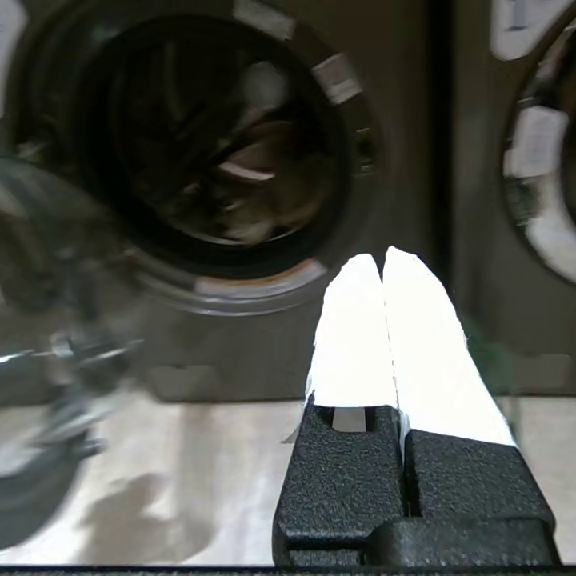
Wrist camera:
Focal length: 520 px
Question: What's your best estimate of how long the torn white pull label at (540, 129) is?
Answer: ~9.7 cm.

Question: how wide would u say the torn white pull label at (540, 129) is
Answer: ~6.4 cm.

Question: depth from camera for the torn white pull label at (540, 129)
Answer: ~66.4 cm.

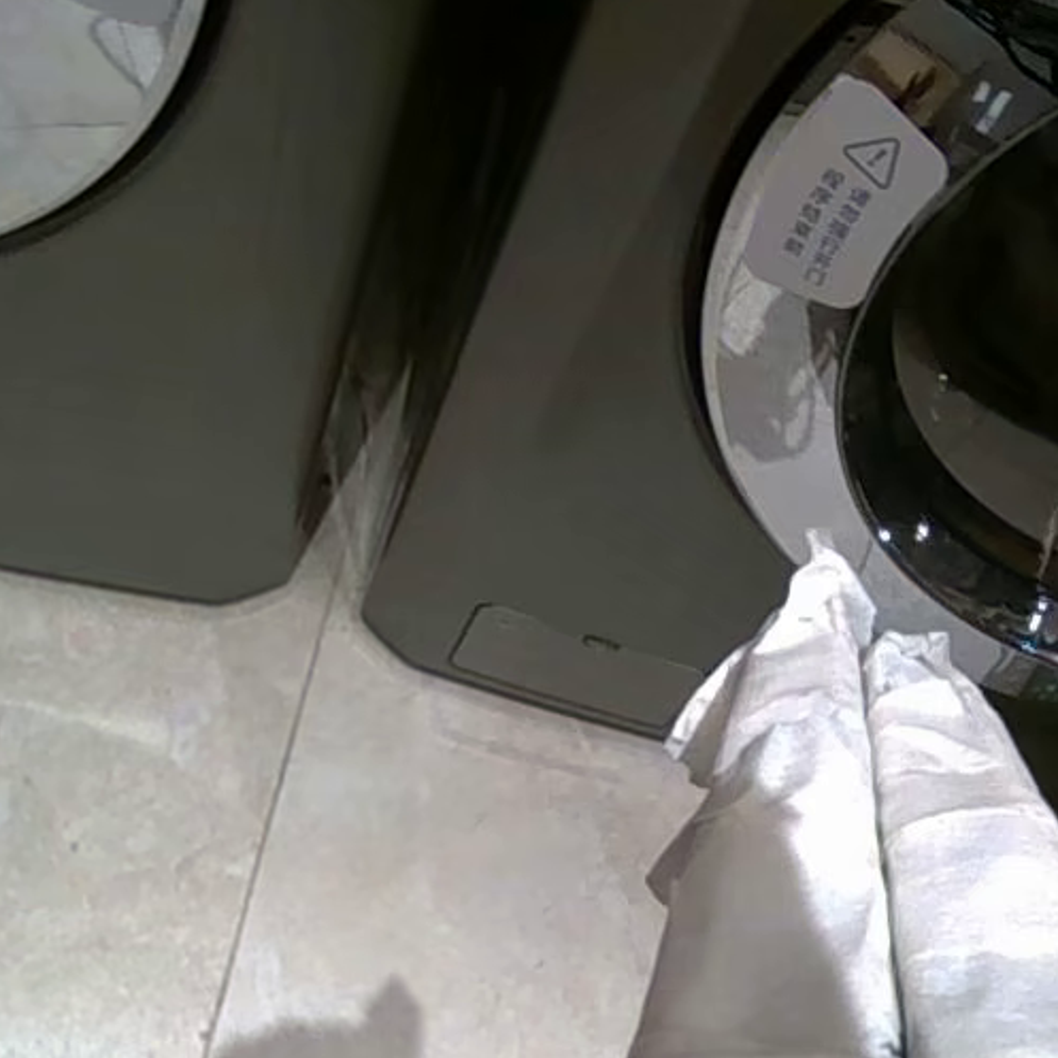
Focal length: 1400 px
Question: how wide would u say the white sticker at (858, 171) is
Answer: ~5.6 cm.

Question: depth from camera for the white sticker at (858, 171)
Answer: ~51.6 cm.

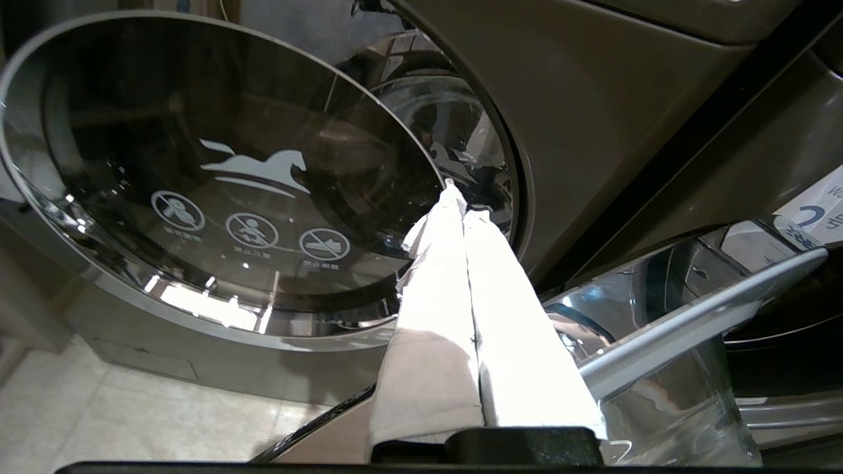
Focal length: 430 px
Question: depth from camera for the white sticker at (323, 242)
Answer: ~46.1 cm.

